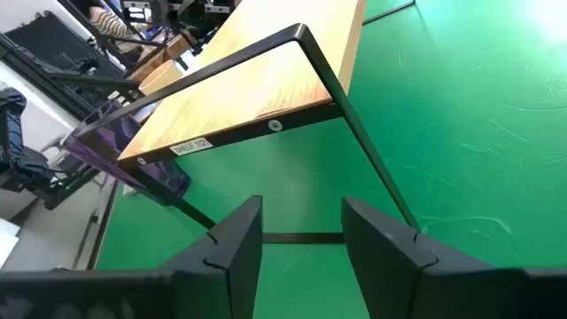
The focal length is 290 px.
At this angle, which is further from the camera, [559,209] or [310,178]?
[310,178]

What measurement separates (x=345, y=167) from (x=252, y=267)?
235 millimetres

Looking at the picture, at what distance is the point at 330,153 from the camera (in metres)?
0.330

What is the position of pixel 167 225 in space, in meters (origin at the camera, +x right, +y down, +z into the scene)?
(-0.162, 0.092, 0.405)

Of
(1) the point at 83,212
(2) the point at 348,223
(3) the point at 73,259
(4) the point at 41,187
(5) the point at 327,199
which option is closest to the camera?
(2) the point at 348,223

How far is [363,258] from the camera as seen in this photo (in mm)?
90

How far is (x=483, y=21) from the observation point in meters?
0.334

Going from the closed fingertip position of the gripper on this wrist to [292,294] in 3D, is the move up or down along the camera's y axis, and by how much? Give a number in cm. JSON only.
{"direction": "down", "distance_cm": 9.3}

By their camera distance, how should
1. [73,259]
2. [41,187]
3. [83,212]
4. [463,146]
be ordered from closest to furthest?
1. [463,146]
2. [41,187]
3. [73,259]
4. [83,212]

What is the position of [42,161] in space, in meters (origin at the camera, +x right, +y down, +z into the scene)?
(-0.641, 0.003, 0.758)

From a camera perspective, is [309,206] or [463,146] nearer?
[463,146]

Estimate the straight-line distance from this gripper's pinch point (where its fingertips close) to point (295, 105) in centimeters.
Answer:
4.9

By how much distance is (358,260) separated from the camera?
9.4 centimetres

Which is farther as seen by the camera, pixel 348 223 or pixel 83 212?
pixel 83 212

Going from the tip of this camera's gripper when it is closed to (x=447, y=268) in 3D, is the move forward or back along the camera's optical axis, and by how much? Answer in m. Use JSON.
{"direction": "back", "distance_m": 0.050}

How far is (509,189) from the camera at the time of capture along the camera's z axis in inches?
7.93

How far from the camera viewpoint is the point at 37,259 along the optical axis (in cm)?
287.9

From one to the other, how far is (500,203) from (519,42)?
0.627 feet

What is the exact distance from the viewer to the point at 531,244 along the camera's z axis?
175 mm

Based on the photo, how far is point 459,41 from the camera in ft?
1.092

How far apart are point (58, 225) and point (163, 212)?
3646 millimetres

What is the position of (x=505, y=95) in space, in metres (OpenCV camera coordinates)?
(0.198, -0.058, 0.253)

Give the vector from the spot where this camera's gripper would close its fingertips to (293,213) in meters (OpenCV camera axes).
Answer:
(0.001, 0.037, 0.191)

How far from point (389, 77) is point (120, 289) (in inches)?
14.88

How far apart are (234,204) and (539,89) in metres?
0.323

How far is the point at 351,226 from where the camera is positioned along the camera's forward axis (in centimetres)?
10.1

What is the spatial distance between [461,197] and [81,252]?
3164 millimetres
